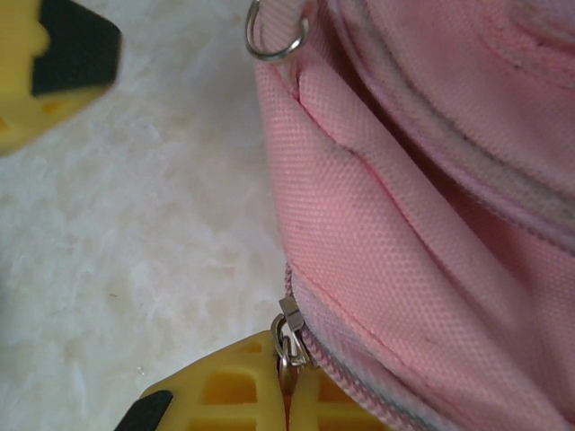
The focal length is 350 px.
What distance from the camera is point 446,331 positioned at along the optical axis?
67mm

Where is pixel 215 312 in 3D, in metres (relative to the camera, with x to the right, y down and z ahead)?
(-0.034, 0.044, 0.165)

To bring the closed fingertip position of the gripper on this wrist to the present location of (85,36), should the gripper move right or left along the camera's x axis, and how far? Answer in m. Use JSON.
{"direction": "left", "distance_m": 0.042}

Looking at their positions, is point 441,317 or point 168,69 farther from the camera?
point 168,69

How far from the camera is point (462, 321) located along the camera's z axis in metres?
0.068

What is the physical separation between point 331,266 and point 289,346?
21 millimetres

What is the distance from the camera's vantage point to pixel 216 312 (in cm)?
16.5

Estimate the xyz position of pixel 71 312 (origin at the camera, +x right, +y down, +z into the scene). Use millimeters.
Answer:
(-124, 53, 200)

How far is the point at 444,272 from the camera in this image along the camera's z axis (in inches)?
2.98

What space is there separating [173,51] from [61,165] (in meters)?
0.118

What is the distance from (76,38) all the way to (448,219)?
0.288 ft

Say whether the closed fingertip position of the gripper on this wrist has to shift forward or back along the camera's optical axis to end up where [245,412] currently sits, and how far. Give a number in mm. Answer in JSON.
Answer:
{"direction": "back", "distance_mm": 35}

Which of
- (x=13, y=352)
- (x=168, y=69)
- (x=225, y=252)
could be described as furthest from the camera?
(x=168, y=69)

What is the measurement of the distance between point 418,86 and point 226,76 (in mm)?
139

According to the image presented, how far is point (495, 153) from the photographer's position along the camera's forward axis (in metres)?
0.115

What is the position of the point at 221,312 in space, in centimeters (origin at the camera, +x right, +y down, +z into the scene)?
(-3.1, 4.3, 16.4)

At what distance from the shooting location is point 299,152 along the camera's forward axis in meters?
0.082

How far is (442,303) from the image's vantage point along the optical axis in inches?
2.72

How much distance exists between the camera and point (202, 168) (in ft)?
0.664

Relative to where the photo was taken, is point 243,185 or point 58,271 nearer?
point 243,185

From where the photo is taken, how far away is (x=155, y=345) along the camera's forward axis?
171 mm

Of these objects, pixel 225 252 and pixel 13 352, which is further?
pixel 13 352

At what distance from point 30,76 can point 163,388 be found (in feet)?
0.209

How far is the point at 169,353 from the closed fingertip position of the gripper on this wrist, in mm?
97

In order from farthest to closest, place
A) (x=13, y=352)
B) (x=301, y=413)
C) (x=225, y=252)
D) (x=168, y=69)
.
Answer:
(x=168, y=69), (x=13, y=352), (x=225, y=252), (x=301, y=413)

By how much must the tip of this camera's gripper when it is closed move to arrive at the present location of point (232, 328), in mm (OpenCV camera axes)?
(-26, 14, 66)

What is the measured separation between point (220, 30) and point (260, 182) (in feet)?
0.434
